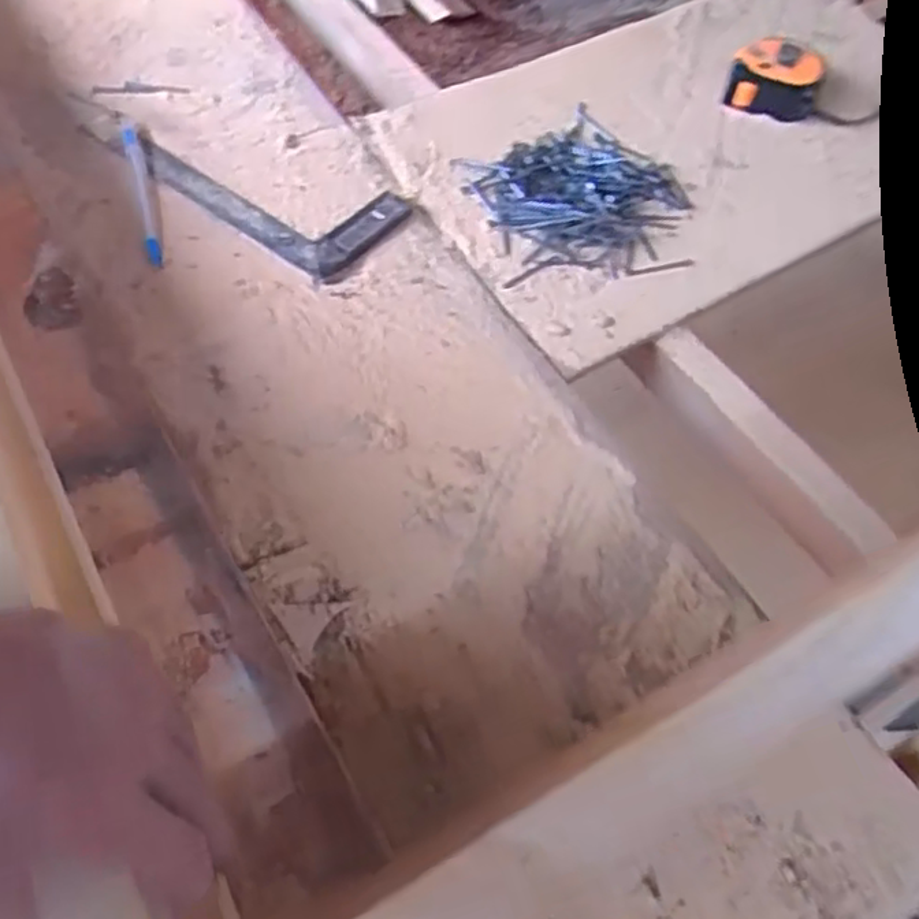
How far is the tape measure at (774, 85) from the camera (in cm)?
73.2
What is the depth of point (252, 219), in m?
0.64
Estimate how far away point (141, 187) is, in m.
0.63
